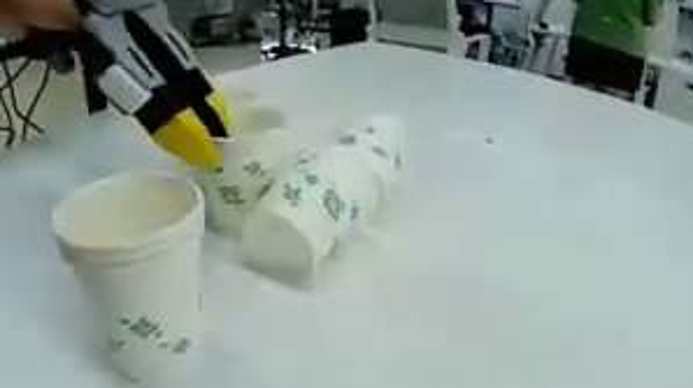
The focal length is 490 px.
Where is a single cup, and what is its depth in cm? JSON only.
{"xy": [136, 266], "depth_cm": 19.5}
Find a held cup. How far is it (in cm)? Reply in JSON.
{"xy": [243, 168], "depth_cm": 32.1}
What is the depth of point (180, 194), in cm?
23.2
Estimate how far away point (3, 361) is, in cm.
22.6
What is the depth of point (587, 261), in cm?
29.9
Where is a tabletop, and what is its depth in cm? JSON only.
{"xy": [601, 317], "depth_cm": 25.5}
